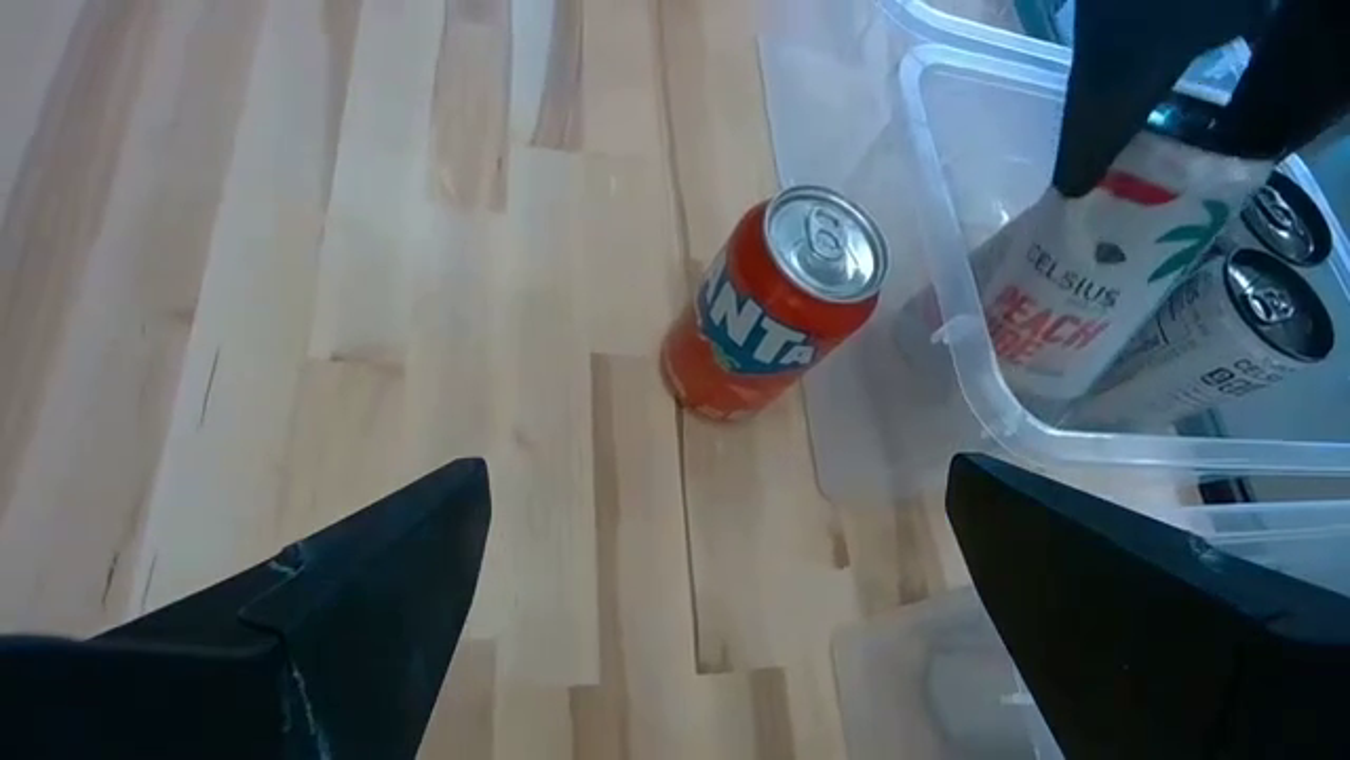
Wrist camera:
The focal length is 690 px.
- Filling the blank in 'the black-topped can located at 1239,330 is to the ___ of the red can located at 785,298', which word makes it false, right or left?
[A] right
[B] left
- [B]
- Should the operator aim the camera further right or left to push the black-topped can located at 1239,330 out of the frame sooner?
[A] right
[B] left
- [B]
